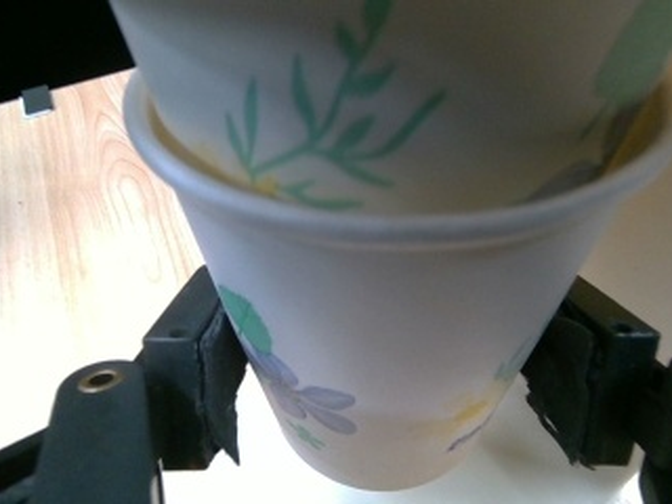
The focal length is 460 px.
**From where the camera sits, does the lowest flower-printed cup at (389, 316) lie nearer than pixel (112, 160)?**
Yep.

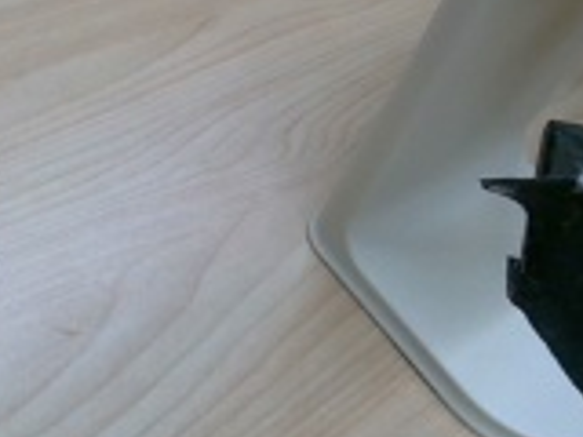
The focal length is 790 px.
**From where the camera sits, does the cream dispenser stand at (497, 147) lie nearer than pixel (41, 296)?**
Nope.

